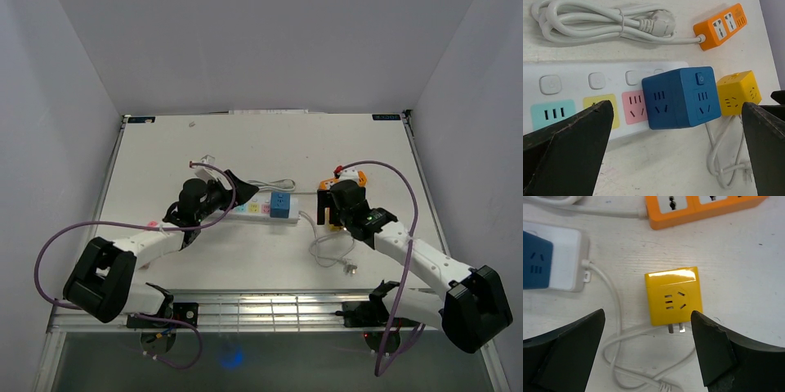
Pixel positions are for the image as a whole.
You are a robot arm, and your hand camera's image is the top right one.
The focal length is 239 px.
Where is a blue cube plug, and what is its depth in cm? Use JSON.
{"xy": [680, 97], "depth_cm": 23.1}
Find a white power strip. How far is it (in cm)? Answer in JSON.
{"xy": [568, 81], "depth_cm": 20.5}
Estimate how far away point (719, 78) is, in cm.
44.9
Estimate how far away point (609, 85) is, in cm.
23.5
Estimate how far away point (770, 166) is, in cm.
10.1
